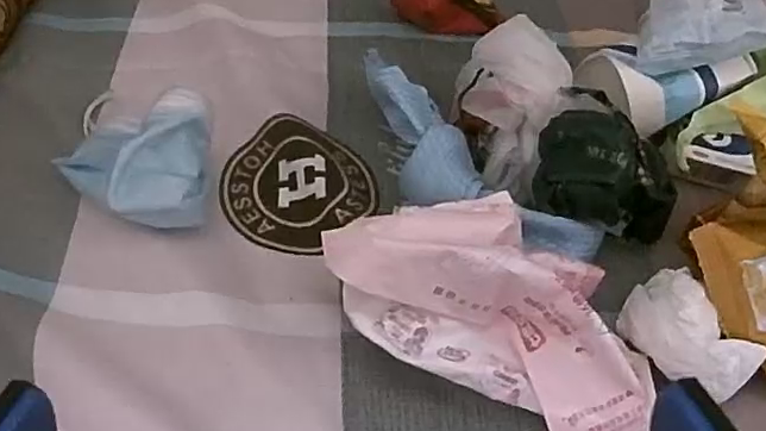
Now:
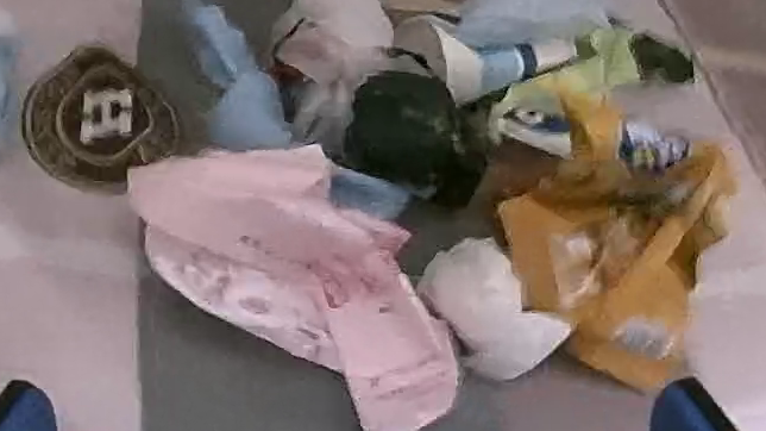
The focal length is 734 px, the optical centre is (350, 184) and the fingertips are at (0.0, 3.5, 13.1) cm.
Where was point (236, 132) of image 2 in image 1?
[427, 187]
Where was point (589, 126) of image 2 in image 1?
out of view
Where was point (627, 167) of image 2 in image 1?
out of view
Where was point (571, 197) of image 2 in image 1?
[760, 218]
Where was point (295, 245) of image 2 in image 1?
[488, 293]
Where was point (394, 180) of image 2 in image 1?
[584, 219]
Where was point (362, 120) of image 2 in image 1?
[548, 163]
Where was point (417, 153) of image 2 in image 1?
[602, 191]
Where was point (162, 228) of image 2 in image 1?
[357, 285]
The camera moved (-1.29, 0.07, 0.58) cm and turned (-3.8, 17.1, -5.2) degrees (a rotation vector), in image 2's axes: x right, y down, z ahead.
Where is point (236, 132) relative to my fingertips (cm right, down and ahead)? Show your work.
In image 1: (427, 187)
Lens distortion: small
Corrected for the turn = (427, 187) rotated by (3.8, -17.1, 5.2) degrees = (208, 135)
Parallax in x = 208 − 236 = -28 px
Pixels from centre = 208 − 350 = -142 px
Depth = (focal length × move right − pixels from centre × move ahead) / parallax = (734 × (-1.29) − (-142) × 0.58) / (-28) = (-946.86 − (-82.36)) / (-28) = -864.5 / (-28) = 30.9 cm
Right of the camera = (x − centre x) × depth / focal length = (236 − 350) × 30.9 / 734 = -4.8 cm
Down from the camera = (y − centre y) × depth / focal length = (132 − 184) × 30.9 / 734 = -2.2 cm
Offset = (right, down, depth) − fingertips = (-4.8, -2.2, 30.9) − (0.0, 3.5, 13.1) = (-4.8, -5.7, 17.8) cm
Between the fingers? no
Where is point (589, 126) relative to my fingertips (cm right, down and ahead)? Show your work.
In image 1: out of view, so can't triangulate
Estimated depth ≈ 28.8 cm
Right of the camera ≈ 9.8 cm
Down from the camera ≈ -2.3 cm
Offset = (right, down, depth) − fingertips = (9.8, -2.3, 28.8) − (0.0, 3.5, 13.1) = (9.8, -5.8, 15.7) cm
Between the fingers? no
